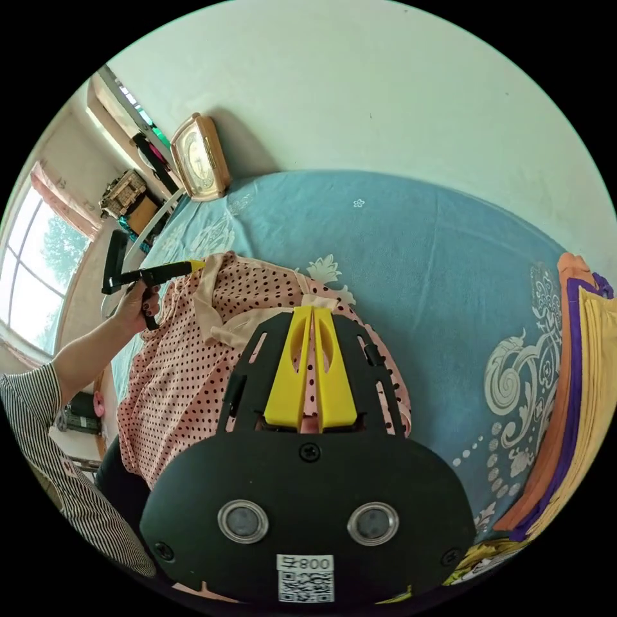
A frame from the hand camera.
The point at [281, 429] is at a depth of 0.058 meters.
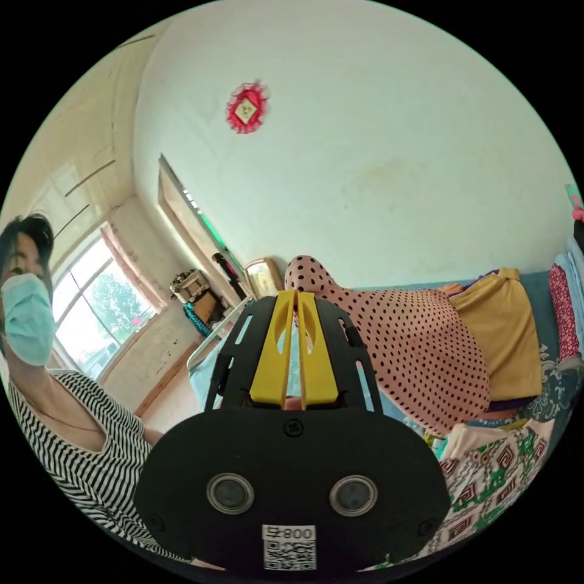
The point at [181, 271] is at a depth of 2.892 meters.
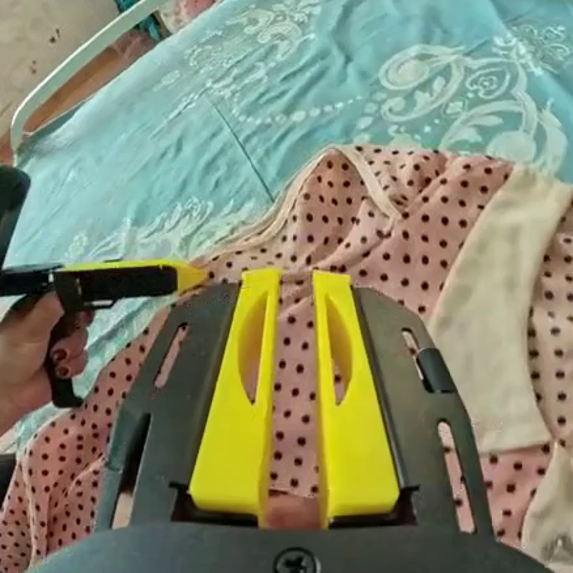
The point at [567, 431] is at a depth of 0.191 meters.
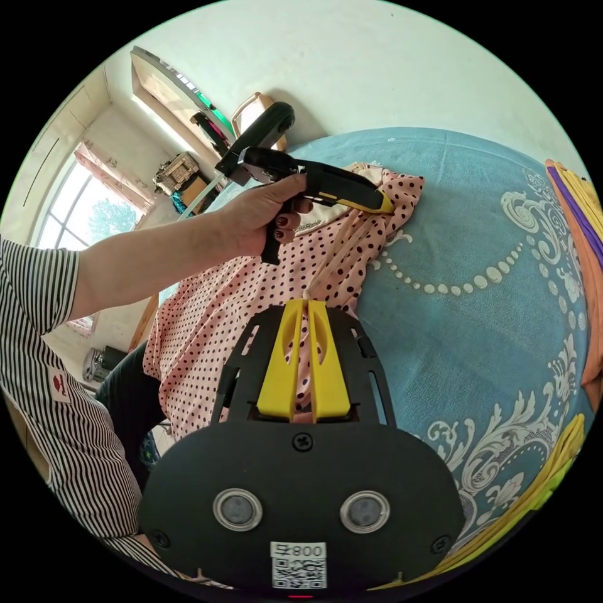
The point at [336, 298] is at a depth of 0.187 meters.
